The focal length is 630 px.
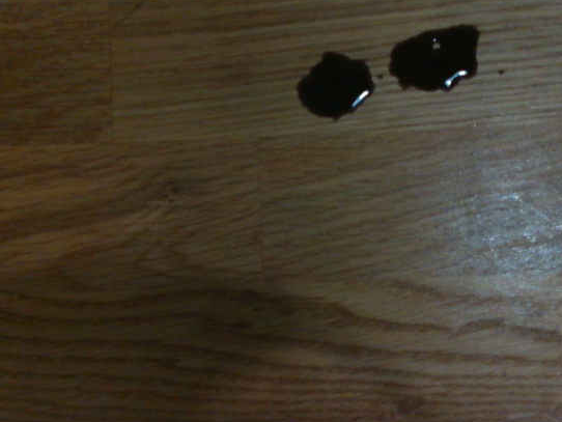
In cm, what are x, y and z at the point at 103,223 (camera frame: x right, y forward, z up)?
(-5.9, 21.0, -0.4)

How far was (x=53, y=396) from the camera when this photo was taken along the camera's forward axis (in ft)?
0.677

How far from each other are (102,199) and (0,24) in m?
0.068

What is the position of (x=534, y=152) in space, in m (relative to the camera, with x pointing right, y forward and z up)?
(0.084, 0.208, 0.019)

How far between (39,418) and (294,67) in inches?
5.59

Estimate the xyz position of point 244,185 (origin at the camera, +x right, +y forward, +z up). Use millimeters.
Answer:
(-12, 210, 9)

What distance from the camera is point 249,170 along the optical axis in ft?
0.689

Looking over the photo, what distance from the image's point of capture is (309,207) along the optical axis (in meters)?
0.209

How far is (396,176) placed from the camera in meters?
0.209

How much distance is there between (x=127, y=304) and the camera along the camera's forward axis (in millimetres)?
208

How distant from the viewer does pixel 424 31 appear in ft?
0.694

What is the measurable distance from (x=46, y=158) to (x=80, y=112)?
19 mm

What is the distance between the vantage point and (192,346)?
206mm

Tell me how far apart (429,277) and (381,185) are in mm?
34

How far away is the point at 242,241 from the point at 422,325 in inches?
2.57

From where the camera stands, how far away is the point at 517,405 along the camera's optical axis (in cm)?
20.3

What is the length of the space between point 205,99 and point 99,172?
0.043 m

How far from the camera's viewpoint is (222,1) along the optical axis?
21.4 cm
